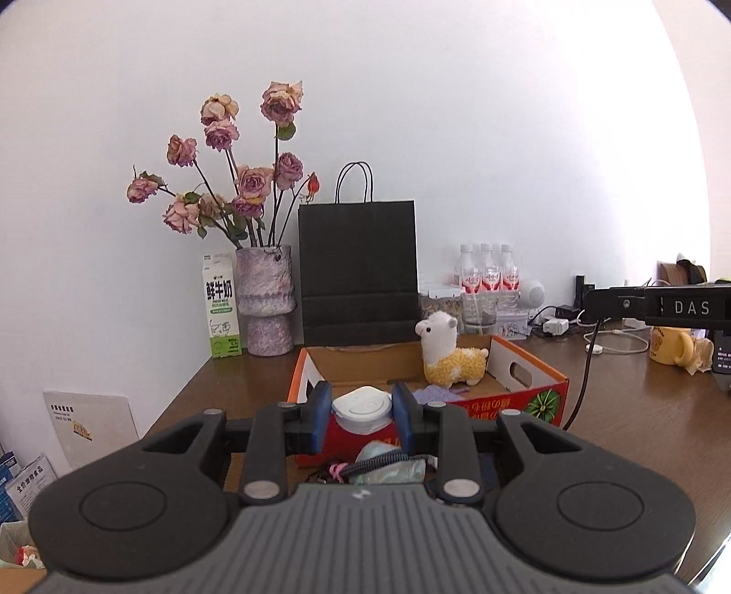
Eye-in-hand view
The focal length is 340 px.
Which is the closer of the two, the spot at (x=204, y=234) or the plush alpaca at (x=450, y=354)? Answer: The plush alpaca at (x=450, y=354)
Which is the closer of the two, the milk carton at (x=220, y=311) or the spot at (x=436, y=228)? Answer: The milk carton at (x=220, y=311)
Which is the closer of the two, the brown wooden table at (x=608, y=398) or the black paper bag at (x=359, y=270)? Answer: The brown wooden table
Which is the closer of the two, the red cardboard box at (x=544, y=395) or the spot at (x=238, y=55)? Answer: The red cardboard box at (x=544, y=395)
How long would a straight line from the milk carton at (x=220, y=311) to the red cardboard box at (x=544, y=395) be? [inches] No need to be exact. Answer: 26 in
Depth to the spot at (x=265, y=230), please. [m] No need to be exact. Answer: 0.73 m
